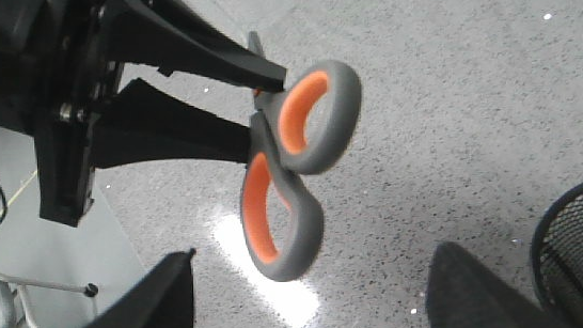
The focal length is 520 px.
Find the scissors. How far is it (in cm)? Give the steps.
Position in the image: (282, 154)
Edges: (277, 280), (313, 66)
Apparent span = sqrt((313 - 277)**2 + (280 - 66)**2) = 217 px
Real span ~ 6.8 cm
Distance = focal length * real span / apparent span = 520 * 6.8 / 217 = 16.3 cm
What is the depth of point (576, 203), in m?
0.256
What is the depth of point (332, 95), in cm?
15.4
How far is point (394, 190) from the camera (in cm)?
44.6
